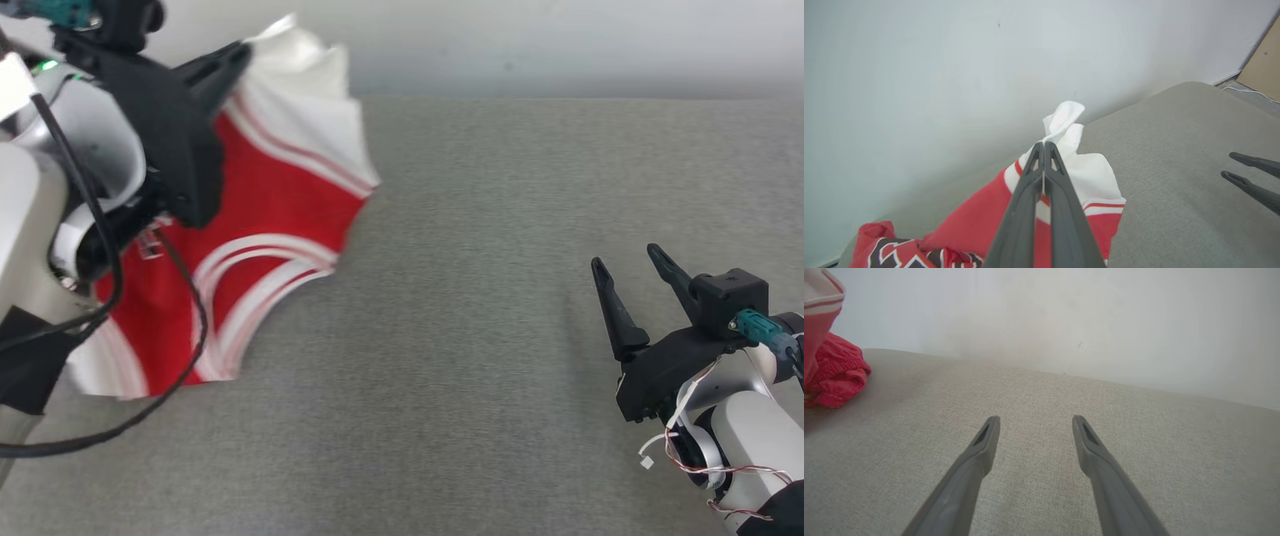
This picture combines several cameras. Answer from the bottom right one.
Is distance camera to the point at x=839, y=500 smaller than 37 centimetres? Yes
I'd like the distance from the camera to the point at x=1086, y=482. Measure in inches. 6.9 inches
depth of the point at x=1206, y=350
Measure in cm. 38.1 centimetres
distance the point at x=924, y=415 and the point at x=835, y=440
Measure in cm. 10.2 centimetres
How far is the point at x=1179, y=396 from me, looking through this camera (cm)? 30.3 centimetres
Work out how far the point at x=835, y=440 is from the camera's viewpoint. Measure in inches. 8.1 inches
